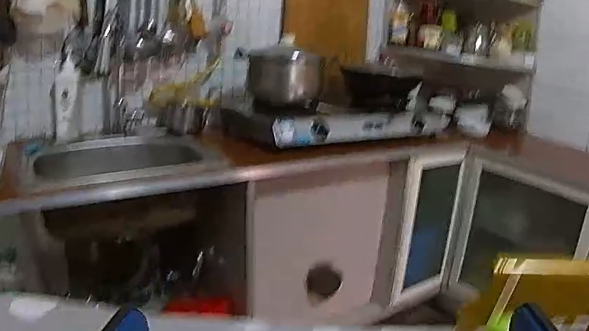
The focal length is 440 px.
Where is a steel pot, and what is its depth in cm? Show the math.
Location: (283, 72)
Endpoints: (246, 76), (322, 76)
Apparent size = 322 - 246 = 76 px
Real size ~ 23.2 cm
Depth = focal length * real size / apparent size = 440 * 23.2 / 76 = 134.3 cm
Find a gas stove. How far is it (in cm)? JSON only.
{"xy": [326, 126], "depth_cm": 125.9}
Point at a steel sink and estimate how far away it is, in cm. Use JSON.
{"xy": [112, 160], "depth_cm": 103.9}
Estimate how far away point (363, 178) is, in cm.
138.7
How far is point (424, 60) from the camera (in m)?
2.085
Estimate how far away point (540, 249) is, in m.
1.447
